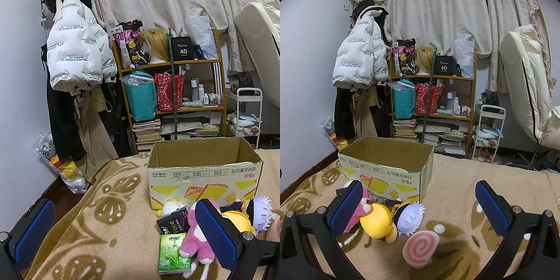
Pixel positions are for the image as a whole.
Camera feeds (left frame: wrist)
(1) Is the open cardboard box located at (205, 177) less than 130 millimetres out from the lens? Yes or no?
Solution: No.
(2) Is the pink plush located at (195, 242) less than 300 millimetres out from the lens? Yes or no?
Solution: Yes.
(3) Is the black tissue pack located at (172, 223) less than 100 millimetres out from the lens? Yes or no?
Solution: No.
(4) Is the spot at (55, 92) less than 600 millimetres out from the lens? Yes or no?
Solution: No.
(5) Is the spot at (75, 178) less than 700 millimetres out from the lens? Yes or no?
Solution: No.
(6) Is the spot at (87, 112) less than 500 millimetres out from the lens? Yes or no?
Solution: No.
